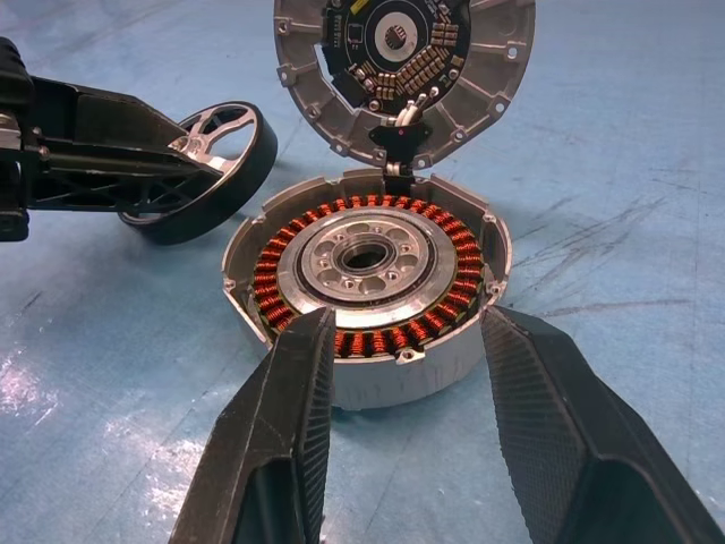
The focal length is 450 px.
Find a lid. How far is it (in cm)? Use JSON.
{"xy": [451, 57], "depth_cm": 15.5}
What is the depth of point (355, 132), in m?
0.176
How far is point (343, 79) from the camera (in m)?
0.170
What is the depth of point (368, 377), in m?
0.119
